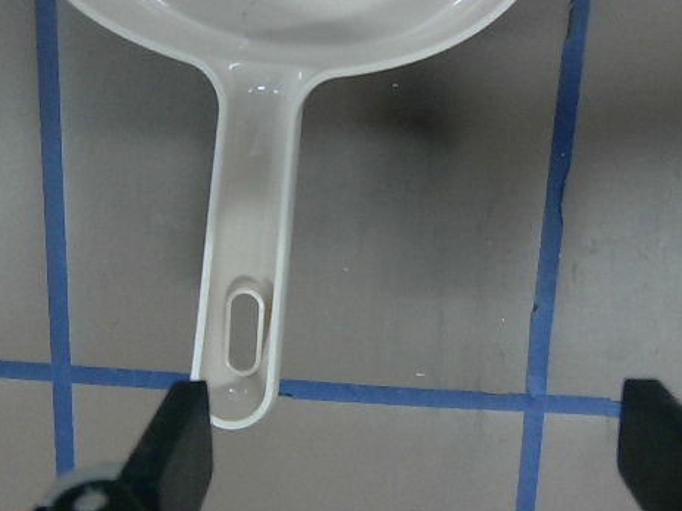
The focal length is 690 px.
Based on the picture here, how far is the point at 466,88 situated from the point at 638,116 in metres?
0.08

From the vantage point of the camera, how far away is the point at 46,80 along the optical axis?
319 millimetres

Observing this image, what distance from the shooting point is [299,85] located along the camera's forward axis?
0.25 meters

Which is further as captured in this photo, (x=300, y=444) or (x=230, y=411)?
(x=300, y=444)

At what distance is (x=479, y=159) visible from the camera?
1.041ft

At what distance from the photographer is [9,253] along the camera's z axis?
1.121 ft

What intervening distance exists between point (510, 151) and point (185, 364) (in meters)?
0.19

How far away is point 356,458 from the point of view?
36.1cm

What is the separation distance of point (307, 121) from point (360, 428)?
158 mm

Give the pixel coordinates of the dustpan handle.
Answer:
[244, 298]

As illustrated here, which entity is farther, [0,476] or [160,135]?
[0,476]

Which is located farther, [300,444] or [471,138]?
[300,444]

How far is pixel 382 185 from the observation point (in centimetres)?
32.3

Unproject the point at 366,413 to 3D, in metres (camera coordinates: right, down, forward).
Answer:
(0.013, 0.080, 0.354)

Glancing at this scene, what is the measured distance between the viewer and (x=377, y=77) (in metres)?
0.31

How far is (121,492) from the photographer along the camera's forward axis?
10.2 cm

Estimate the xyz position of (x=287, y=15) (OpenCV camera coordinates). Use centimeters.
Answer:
(-2.4, -10.6, 29.8)

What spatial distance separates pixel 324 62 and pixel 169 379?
0.584 ft
